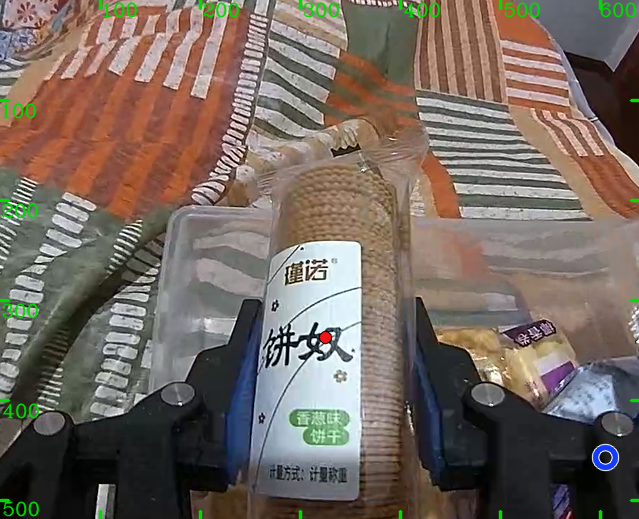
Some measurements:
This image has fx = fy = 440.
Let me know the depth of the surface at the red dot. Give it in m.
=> 0.096 m.
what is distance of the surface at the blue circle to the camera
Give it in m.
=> 0.060 m.
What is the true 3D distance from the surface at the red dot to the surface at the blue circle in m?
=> Estimated: 0.063 m.
